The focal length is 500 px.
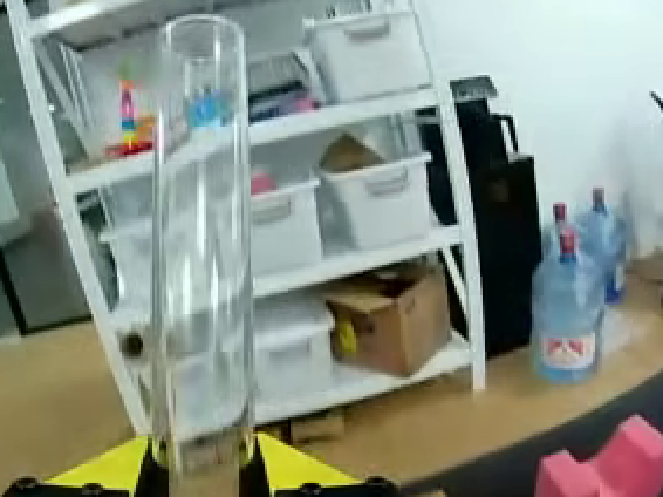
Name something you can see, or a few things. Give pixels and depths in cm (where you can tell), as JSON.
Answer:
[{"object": "glass test tube", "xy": [202, 301]}, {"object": "small pink block", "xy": [603, 479], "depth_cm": 24.3}]

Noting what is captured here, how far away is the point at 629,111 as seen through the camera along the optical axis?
2.01 meters

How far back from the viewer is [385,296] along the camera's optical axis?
1.48 m

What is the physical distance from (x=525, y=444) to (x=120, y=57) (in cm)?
175.4

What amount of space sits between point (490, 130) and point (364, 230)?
2.377 feet

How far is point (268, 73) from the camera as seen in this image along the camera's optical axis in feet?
4.69

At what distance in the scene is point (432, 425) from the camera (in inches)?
59.29

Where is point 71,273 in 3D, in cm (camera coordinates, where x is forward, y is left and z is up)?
(300.3, 173.5, -16.4)

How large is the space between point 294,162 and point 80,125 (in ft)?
2.56

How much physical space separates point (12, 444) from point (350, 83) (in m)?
1.96

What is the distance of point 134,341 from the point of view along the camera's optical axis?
134.4 cm

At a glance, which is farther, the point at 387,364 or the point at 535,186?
the point at 535,186

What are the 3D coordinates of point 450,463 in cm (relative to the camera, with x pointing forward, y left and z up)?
(131.9, -37.2, -60.7)

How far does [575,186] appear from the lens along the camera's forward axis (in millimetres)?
2087

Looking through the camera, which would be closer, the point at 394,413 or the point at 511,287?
the point at 394,413

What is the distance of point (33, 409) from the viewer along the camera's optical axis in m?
2.00

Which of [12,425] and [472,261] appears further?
[12,425]

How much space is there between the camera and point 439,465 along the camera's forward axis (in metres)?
1.32
